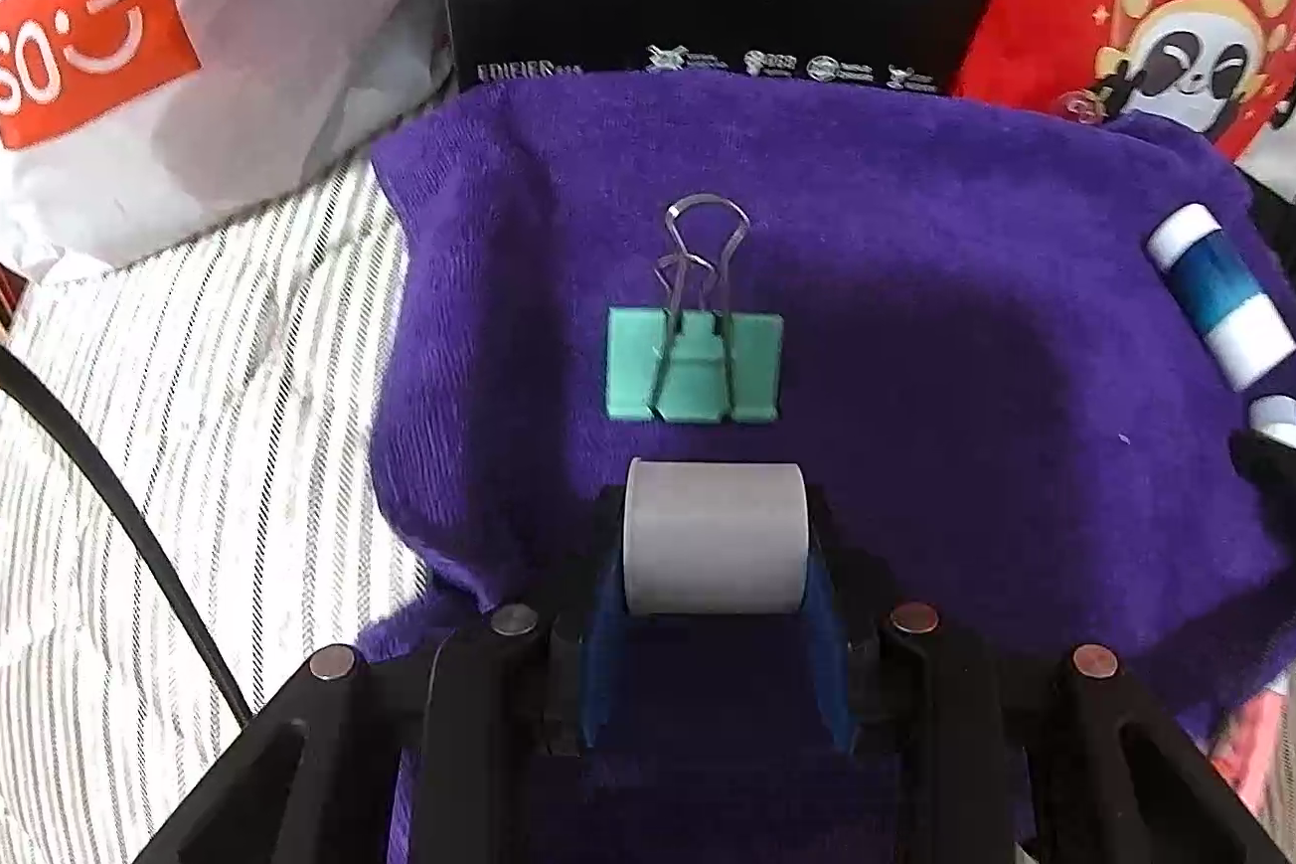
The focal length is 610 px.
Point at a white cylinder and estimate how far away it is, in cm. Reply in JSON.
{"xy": [712, 538], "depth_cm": 9.8}
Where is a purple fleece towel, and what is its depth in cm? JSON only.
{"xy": [1005, 409], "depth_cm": 16.4}
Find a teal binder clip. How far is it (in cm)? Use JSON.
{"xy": [679, 363], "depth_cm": 14.2}
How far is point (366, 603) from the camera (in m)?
0.12
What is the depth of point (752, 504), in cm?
10.1
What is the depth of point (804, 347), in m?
0.17
